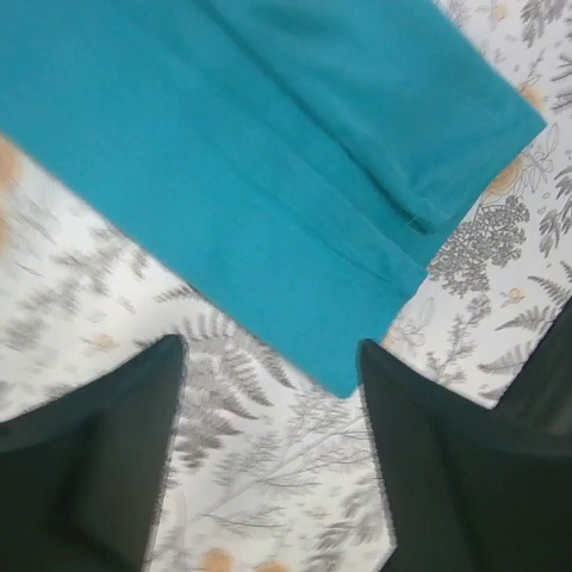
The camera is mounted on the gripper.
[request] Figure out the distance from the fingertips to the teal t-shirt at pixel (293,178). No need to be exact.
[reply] About 6 inches
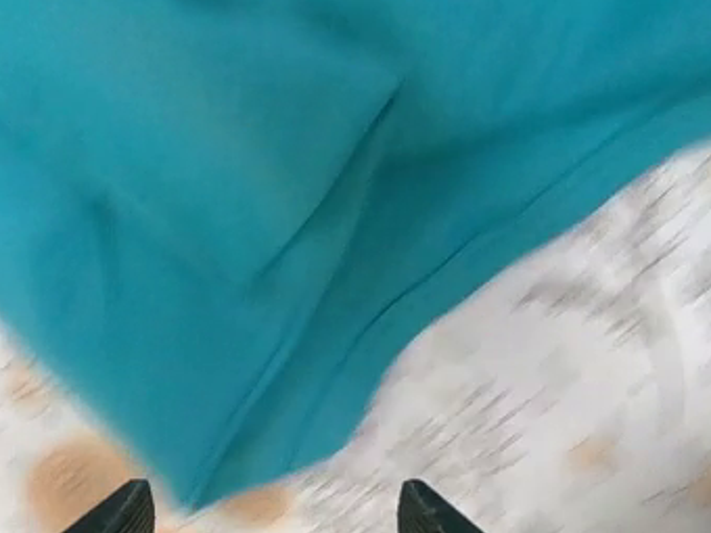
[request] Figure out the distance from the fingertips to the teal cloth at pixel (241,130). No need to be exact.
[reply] About 4 inches
